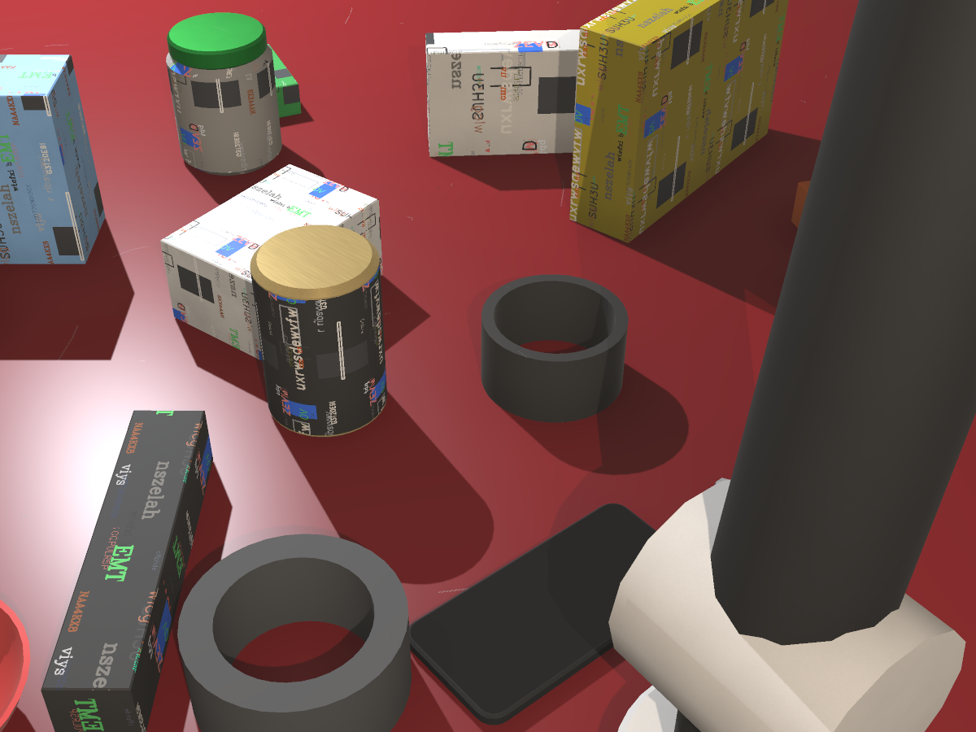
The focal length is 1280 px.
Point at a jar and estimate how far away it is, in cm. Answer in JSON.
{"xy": [224, 93], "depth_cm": 96.8}
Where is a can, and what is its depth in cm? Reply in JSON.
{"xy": [320, 328], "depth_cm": 72.0}
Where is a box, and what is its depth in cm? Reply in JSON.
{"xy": [668, 103], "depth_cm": 90.7}
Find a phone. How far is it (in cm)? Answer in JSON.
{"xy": [532, 616], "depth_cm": 65.7}
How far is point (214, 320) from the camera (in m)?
0.841
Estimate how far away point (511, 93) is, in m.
1.013
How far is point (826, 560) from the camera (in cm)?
43.3
